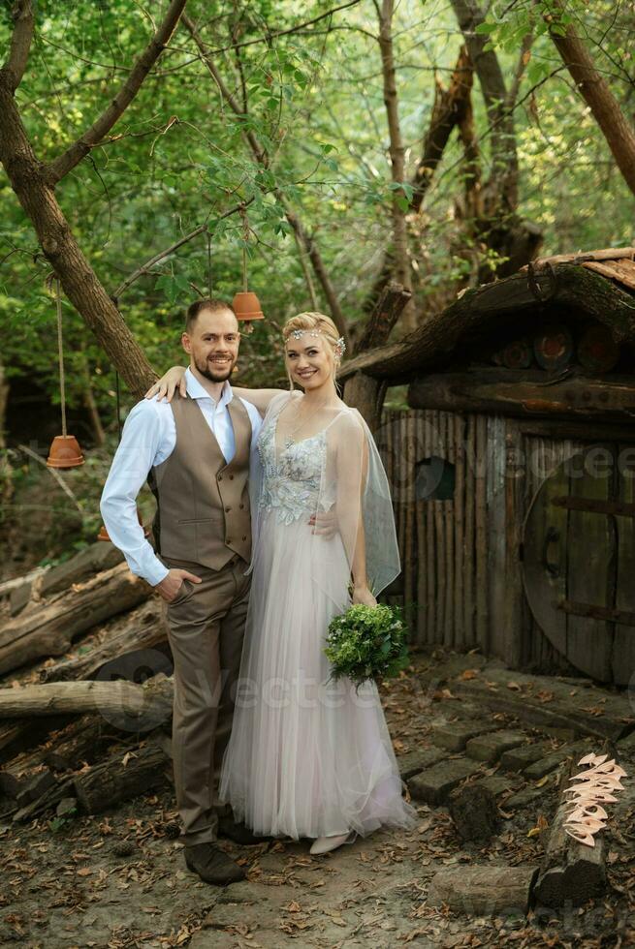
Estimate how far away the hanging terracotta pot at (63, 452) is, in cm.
484.4
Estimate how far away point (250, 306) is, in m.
4.98
